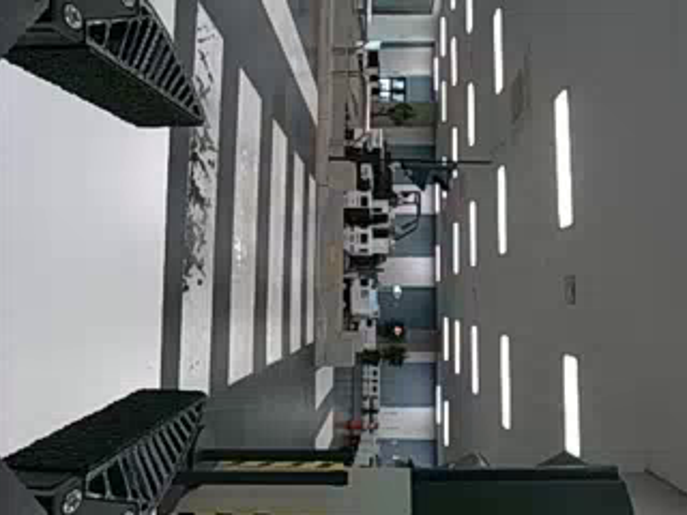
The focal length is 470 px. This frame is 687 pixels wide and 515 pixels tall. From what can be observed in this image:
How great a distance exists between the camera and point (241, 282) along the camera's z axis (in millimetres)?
3467

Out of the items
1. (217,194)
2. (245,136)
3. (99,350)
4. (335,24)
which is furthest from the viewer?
(335,24)

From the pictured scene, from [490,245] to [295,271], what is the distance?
360.6 centimetres

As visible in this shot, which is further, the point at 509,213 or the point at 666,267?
the point at 509,213

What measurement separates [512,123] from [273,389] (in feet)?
14.836

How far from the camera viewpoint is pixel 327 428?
800.2 cm

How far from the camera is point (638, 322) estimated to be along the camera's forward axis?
2.902m

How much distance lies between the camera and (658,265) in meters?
2.681

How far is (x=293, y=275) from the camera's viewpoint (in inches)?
203.90

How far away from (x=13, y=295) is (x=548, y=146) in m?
5.032

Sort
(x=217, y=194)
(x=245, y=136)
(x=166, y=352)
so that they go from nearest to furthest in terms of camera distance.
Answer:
(x=166, y=352)
(x=217, y=194)
(x=245, y=136)

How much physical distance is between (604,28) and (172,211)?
11.101 ft

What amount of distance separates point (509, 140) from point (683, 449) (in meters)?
4.655

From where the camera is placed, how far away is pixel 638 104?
114.16 inches

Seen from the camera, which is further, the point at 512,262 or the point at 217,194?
the point at 512,262

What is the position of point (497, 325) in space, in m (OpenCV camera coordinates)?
(2.337, 1.029, 6.936)

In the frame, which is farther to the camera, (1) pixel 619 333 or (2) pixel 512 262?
(2) pixel 512 262

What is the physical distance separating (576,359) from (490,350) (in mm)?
3433

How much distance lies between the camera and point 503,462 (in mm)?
6399

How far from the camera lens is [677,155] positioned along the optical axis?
2.491 m

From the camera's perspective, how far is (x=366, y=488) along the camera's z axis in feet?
8.555

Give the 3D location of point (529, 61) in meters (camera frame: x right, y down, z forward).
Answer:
(2.194, -2.322, 5.326)

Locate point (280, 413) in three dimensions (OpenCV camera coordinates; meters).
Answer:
(-0.612, 1.528, 4.628)
